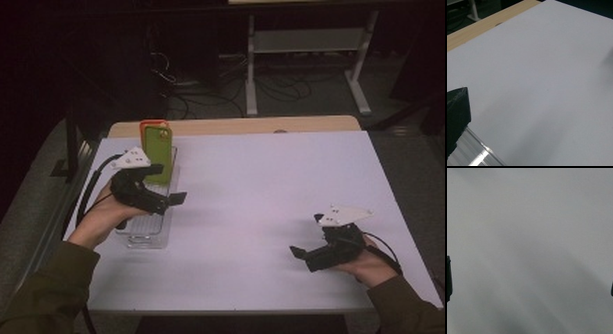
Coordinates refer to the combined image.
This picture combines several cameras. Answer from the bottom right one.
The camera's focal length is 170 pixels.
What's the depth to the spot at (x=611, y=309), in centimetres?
14.6 centimetres
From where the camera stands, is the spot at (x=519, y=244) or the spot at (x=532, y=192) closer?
the spot at (x=519, y=244)
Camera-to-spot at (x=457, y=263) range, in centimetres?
16.0 centimetres
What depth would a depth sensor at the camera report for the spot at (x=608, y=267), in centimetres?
16.9 centimetres
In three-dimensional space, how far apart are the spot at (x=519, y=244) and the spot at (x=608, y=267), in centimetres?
9.1 centimetres
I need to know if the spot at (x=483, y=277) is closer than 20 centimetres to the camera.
yes
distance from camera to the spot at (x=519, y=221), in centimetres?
19.6 centimetres
